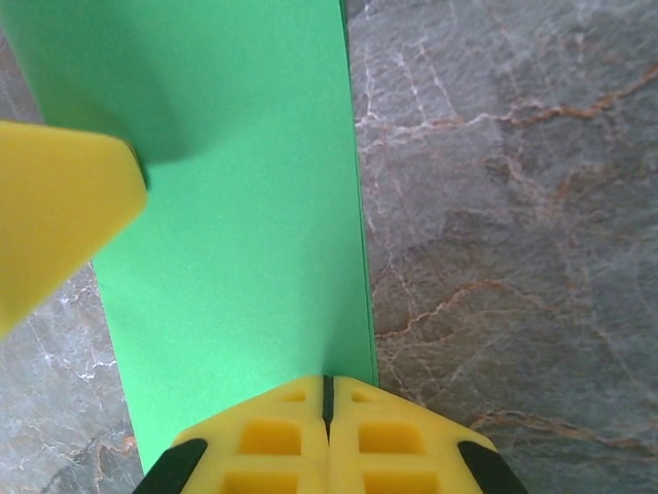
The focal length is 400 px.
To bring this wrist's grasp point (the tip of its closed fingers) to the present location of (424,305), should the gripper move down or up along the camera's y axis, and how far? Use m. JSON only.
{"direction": "up", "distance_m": 0.024}

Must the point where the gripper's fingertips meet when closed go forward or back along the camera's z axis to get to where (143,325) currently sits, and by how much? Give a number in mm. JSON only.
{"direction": "forward", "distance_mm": 27}

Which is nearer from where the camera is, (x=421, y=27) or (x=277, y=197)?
(x=421, y=27)

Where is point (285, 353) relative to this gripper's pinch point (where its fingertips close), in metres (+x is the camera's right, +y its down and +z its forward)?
(-0.012, -0.009, 0.003)

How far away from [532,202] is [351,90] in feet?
0.12

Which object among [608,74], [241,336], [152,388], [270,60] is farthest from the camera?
[152,388]

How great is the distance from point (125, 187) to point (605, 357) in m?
0.09

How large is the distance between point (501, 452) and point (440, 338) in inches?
1.00

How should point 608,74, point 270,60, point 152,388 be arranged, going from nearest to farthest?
1. point 608,74
2. point 270,60
3. point 152,388

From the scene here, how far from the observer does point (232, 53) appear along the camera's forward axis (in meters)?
0.08

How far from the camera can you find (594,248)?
0.06 metres

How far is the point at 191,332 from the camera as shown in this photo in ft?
0.36

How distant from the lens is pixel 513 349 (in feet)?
0.23

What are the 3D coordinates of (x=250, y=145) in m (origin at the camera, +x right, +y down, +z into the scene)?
(-0.017, -0.021, 0.085)

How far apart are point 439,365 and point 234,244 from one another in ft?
0.17

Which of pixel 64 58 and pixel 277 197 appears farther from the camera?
pixel 64 58

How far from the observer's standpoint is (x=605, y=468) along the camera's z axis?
0.07 metres

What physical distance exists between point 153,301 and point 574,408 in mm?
105

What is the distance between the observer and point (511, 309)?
69 millimetres

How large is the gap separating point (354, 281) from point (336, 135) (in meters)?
0.03

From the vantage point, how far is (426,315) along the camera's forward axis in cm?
7.7

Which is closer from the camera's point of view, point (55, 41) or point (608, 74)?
point (608, 74)

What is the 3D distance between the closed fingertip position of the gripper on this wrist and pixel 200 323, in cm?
4.1

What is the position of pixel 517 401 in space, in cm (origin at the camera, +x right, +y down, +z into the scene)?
(3.4, 2.9, 7.3)

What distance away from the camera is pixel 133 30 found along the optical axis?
9.1cm

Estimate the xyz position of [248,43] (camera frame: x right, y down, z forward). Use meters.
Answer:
(-0.017, -0.039, 0.078)

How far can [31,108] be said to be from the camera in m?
0.12
